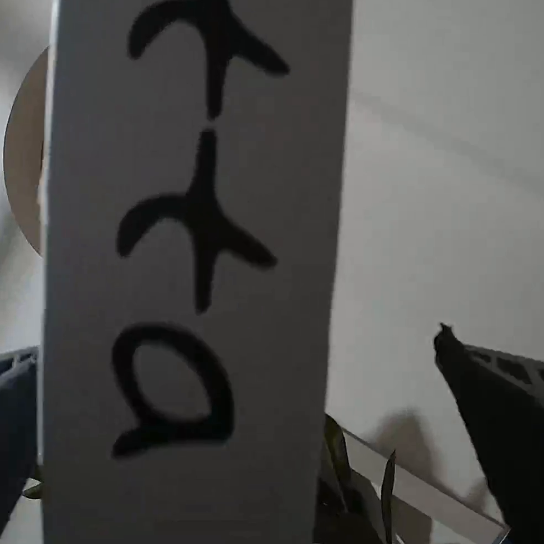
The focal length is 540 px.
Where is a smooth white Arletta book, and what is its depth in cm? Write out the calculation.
Position in the image: (198, 97)
Endpoints: (45, 193), (339, 209)
Size in the image = sqrt((339 - 45)^2 + (209 - 193)^2) = 294 px
Real size ≈ 3.9 cm
Depth = focal length * real size / size in the image = 540 * 3.9 / 294 = 7.2 cm
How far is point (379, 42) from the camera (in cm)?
129.3
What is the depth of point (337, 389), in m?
1.444
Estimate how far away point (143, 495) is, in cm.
7.3
